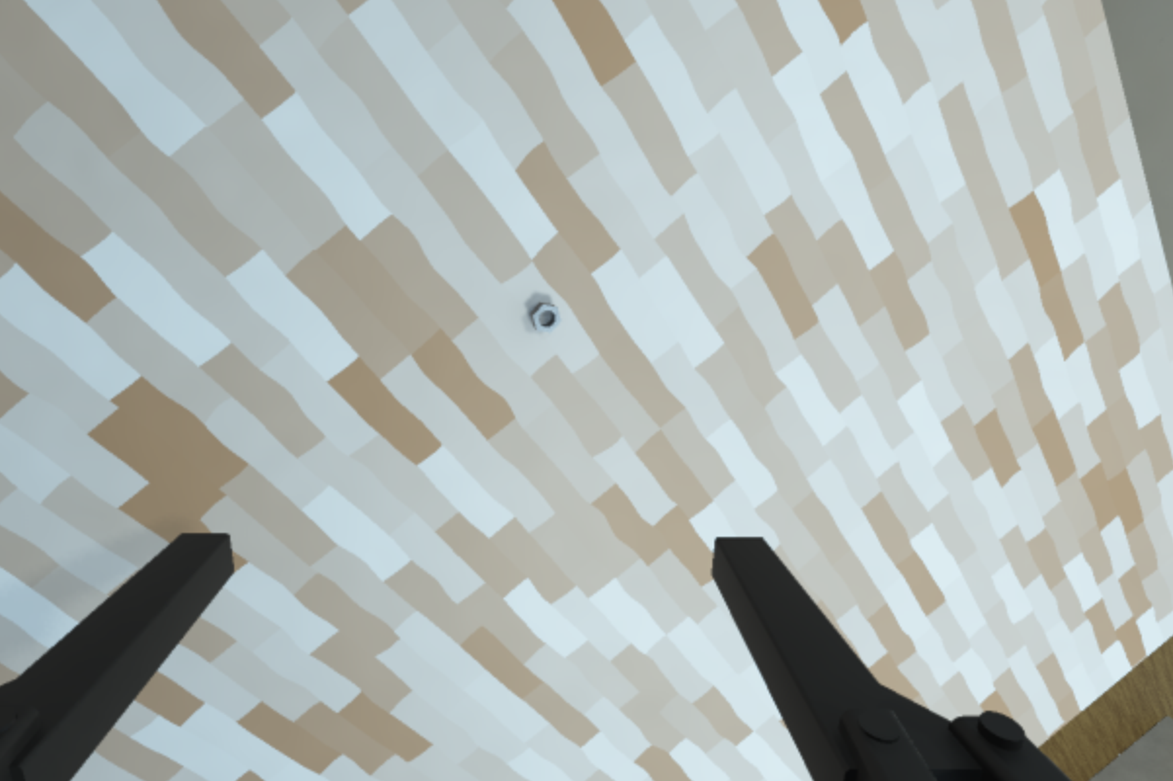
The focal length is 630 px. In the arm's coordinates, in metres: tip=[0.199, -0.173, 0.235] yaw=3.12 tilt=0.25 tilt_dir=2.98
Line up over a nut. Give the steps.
Nut: pixel (549, 325)
Where the gripper would land: (408, 337)
Gap right in the picture ≈ 0.068 m
Gap up in the picture ≈ 0.004 m
Picture right, in the arm's axes = (cos(yaw), sin(yaw)) = (cos(3.12), sin(3.12)) = (-1.000, 0.022)
Picture up, in the arm's axes = (-sin(yaw), cos(yaw)) = (-0.022, -1.000)
Move = gap right × picture right + gap up × picture up = 0.068 × (-1.000, 0.022) + 0.004 × (-0.022, -1.000) = (-0.068, -0.003) m
Goal = tip + move = (0.199, -0.173) + (-0.068, -0.003) = (0.131, -0.176) m
Length of the move = √((-0.068)² + (-0.003)²) = 0.068 m
Lined up before moving (within 0.02 m)? 0.068 ≥ 0.02, so no
